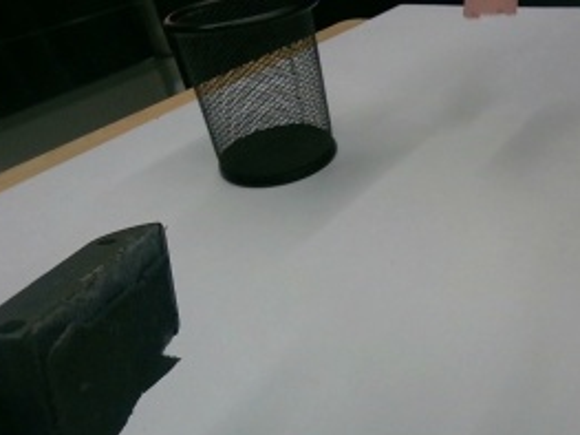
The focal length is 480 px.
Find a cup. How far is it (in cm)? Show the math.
Location: (256, 93)
Endpoints: (198, 98), (322, 82)
Size in the image = √((322 − 198)² + (98 − 82)²) = 125 px
Real size ≈ 7.6 cm
Depth = focal length × real size ÷ size in the image = 480 × 7.6 ÷ 125 = 29.2 cm
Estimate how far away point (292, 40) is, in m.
0.267
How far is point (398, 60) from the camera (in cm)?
47.9
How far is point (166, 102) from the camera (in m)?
0.516
